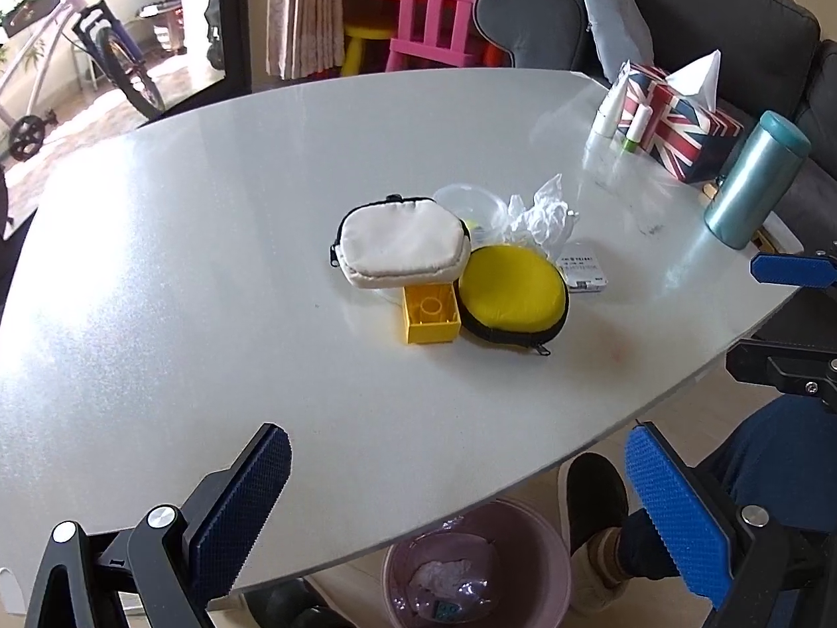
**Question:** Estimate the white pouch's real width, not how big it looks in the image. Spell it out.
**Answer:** Nine centimetres

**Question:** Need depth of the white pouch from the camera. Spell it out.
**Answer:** Twenty-five centimetres

